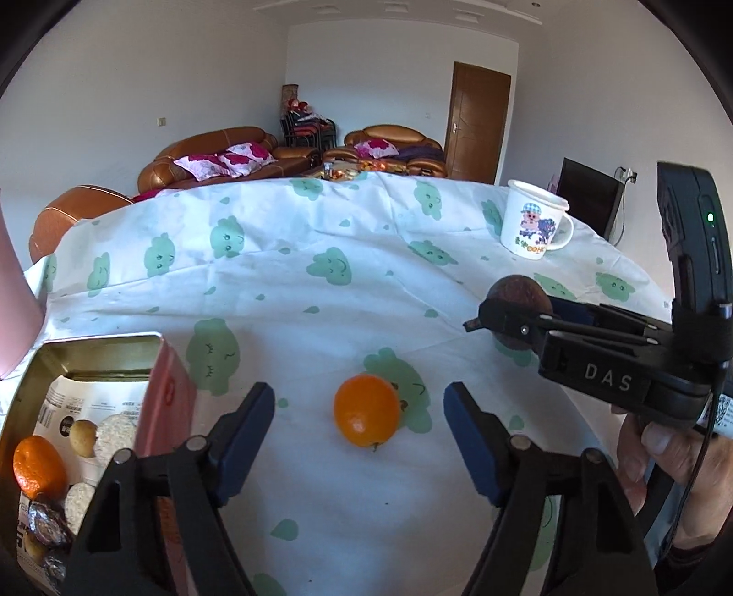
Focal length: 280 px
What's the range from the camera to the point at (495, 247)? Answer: 36.2 centimeters
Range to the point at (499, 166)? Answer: 346.3 centimeters
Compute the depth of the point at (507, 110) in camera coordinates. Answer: 288.2 centimeters
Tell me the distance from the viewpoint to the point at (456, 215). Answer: 38.7 centimeters
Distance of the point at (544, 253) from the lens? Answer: 36.5 centimeters
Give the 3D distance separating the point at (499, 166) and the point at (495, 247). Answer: 425.9 centimeters
